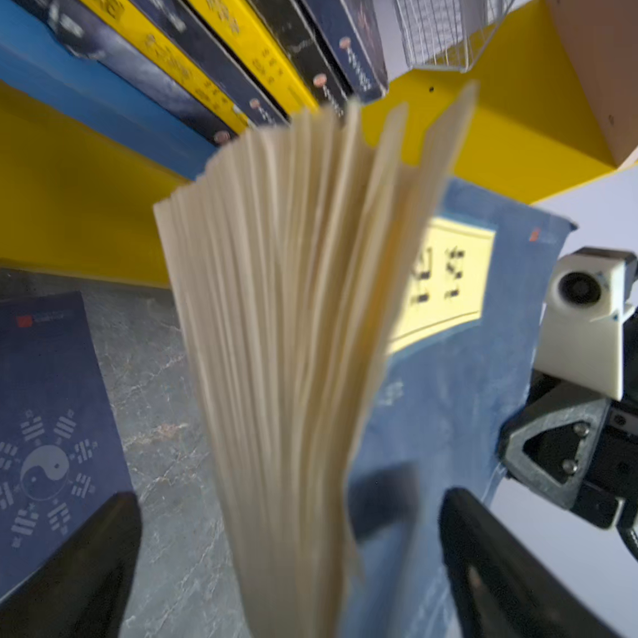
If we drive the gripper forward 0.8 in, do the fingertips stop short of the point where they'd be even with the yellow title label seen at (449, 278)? yep
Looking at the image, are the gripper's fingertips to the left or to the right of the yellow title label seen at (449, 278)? left
